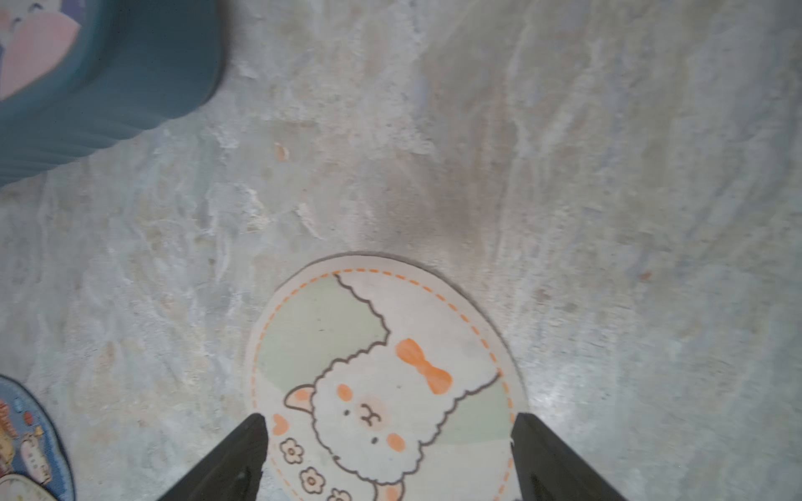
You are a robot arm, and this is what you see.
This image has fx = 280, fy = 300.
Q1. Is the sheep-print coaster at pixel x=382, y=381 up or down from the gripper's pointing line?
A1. down

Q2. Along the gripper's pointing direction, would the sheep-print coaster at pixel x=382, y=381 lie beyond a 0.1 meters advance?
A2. nope

